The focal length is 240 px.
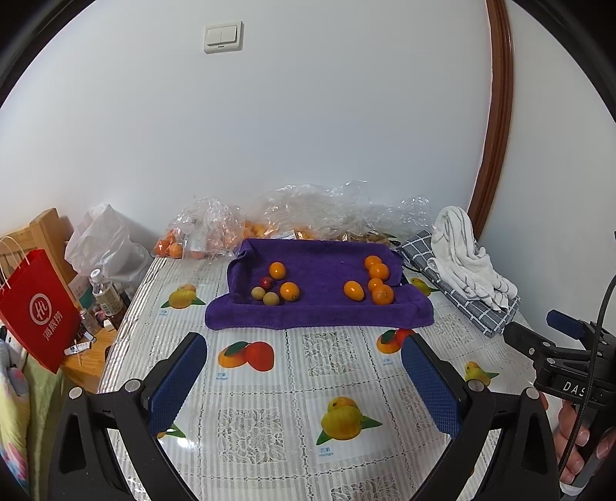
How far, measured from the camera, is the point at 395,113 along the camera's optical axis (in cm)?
47.8

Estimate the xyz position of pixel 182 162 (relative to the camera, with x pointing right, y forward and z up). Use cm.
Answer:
(-30.8, 49.6, 26.4)

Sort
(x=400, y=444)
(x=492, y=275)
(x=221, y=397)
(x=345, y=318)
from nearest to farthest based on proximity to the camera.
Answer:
(x=400, y=444)
(x=221, y=397)
(x=345, y=318)
(x=492, y=275)

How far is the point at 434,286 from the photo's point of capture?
0.485 meters

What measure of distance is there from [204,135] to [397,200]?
0.544 metres

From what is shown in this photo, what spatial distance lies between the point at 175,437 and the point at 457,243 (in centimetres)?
62.6

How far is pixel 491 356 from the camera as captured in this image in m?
0.321

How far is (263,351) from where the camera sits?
33.3cm

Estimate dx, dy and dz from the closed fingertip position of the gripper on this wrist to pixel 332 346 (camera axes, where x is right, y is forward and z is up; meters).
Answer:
(0.041, 0.219, -0.086)

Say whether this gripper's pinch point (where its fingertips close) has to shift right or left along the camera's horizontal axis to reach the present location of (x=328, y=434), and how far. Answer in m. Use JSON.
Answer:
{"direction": "right", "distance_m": 0.028}

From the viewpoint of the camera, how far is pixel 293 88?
428 mm

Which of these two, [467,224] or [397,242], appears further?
[397,242]

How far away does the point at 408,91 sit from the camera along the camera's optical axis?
1.437 feet

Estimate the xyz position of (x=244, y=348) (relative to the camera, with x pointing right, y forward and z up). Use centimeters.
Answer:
(-9.1, 33.2, -12.1)

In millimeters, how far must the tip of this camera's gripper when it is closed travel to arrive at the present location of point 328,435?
198

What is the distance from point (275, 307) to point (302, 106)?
17.59 inches

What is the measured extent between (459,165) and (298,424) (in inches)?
30.57

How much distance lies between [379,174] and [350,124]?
0.518 ft

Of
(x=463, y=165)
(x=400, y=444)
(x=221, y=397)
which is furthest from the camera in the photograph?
(x=463, y=165)

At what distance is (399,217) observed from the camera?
52.4 cm

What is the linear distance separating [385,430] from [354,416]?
46mm

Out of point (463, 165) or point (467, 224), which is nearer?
point (467, 224)

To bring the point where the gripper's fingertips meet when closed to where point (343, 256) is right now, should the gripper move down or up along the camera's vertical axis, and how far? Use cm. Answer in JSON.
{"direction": "up", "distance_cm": 6.1}

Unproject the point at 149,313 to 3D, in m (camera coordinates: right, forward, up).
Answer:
(-0.284, 0.358, -0.084)

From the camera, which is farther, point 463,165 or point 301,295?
point 463,165

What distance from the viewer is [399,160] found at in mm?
558

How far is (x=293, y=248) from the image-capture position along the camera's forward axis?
52.6cm
